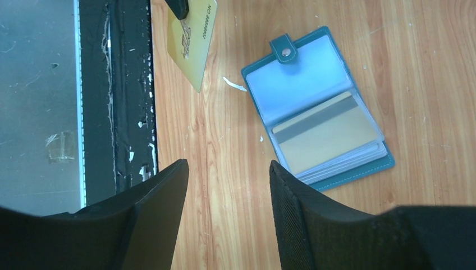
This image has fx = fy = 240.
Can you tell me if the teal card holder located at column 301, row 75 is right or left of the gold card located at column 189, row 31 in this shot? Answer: Right.
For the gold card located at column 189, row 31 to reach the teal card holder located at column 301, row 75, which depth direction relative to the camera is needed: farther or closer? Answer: Farther.
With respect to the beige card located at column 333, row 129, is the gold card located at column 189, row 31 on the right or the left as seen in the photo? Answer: Left.
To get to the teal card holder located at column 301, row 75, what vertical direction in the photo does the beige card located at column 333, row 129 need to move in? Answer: Up.
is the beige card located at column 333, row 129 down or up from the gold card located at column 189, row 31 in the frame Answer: Down.
